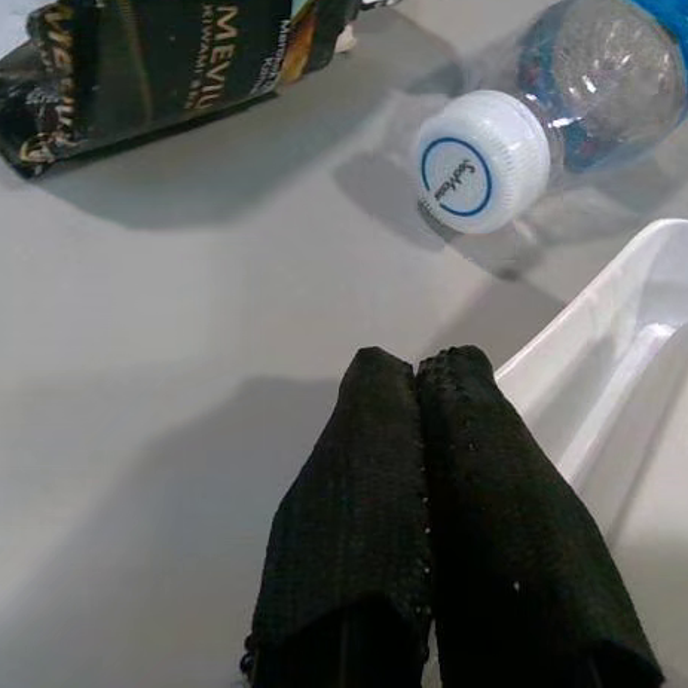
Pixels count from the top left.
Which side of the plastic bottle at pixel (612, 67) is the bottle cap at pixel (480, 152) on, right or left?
Left
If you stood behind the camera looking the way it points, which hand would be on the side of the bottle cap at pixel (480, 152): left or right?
Right
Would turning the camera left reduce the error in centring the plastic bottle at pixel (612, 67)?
No
